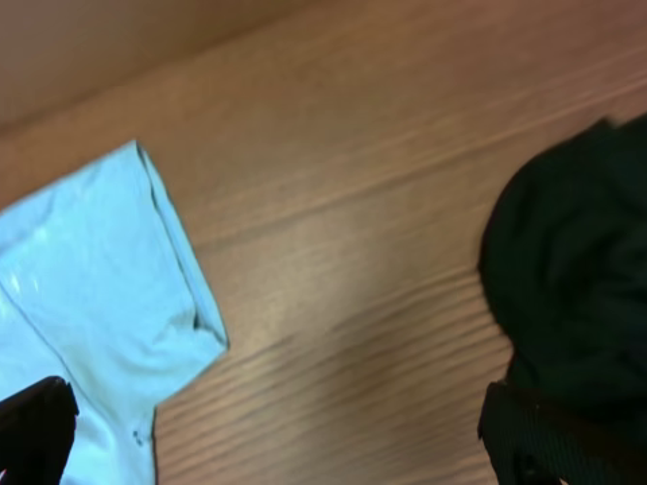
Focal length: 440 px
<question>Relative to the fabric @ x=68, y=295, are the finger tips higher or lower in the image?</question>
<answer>Lower</answer>
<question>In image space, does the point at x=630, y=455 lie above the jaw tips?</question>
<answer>No</answer>
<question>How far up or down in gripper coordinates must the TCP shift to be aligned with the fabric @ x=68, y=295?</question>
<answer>Down 11.7 centimetres</answer>
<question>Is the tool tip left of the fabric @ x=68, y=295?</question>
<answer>No</answer>
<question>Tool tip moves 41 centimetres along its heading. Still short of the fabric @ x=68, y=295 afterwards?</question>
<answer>No</answer>
